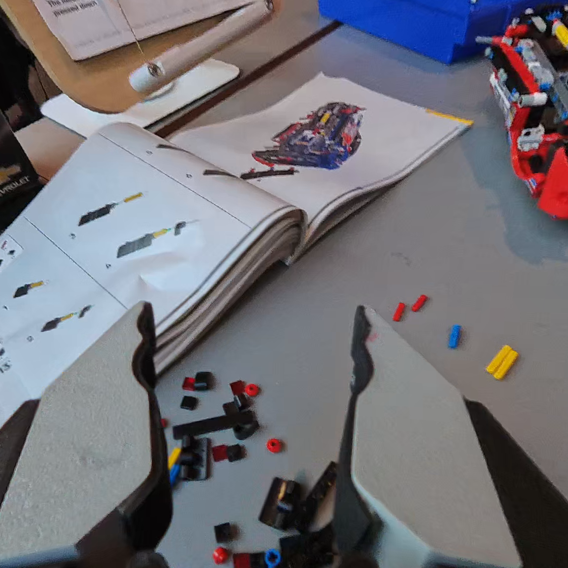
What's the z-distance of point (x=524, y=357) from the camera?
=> About 25.8 cm.
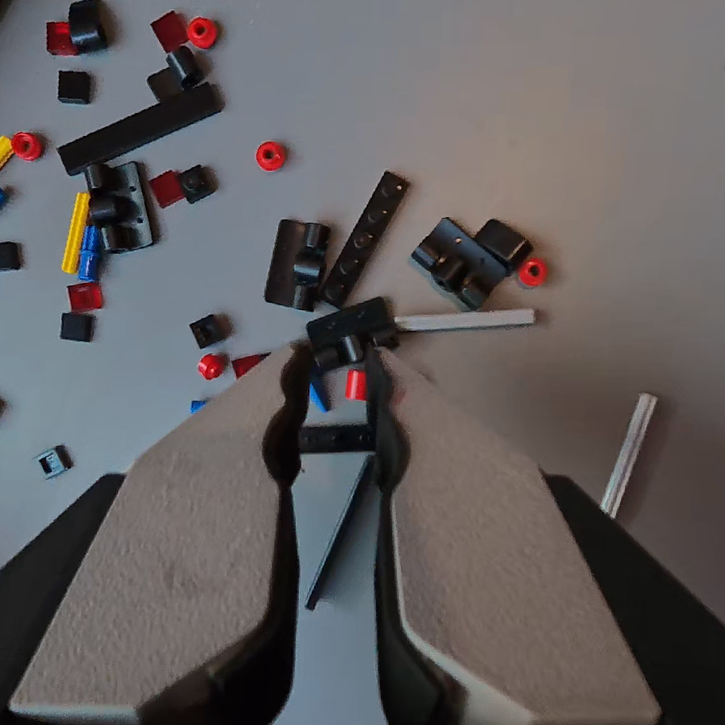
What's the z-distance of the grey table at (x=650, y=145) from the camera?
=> About 18.6 cm.
